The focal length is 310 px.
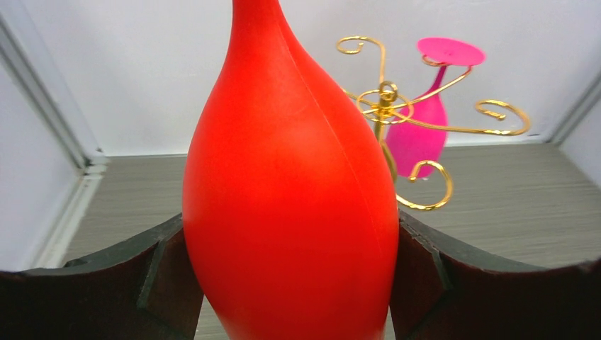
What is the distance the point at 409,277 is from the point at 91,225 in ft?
2.090

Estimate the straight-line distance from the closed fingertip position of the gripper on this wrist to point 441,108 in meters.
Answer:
0.324

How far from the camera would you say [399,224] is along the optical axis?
0.109 metres

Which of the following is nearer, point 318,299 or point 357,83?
point 318,299

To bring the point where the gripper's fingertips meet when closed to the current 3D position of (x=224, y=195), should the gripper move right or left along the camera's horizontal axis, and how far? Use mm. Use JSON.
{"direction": "left", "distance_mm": 17}

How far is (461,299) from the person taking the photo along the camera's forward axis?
0.068 metres

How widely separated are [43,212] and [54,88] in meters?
0.242

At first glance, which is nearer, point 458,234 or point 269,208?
point 269,208

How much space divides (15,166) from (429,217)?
771 mm

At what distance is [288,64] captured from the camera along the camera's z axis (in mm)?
73

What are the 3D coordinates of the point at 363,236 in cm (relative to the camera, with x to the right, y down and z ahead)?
(1.6, 1.7, 7.9)

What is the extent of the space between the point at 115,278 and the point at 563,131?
3.332 ft

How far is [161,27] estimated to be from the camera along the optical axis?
533mm

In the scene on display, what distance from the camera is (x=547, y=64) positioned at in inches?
25.95

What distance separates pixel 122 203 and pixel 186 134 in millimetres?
197

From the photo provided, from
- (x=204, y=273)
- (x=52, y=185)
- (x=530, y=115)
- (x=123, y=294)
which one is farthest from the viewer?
(x=530, y=115)

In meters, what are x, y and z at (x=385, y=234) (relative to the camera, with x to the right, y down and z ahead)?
(0.024, 0.017, 0.085)

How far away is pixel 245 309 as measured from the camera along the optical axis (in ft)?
0.274

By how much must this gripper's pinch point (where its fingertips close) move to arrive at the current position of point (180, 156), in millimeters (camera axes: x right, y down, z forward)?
(-275, -53, 558)

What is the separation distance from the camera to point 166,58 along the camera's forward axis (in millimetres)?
571

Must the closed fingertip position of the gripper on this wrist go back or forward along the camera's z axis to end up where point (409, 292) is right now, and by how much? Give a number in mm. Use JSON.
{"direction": "back", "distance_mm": 50}

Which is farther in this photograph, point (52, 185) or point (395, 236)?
point (52, 185)

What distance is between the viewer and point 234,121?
0.076 m

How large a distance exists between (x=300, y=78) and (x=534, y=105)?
88.2 cm

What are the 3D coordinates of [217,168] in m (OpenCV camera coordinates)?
(-0.021, -0.001, 0.078)

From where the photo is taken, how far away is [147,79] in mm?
596

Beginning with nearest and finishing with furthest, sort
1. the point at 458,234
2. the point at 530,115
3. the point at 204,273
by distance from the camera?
the point at 204,273 → the point at 458,234 → the point at 530,115
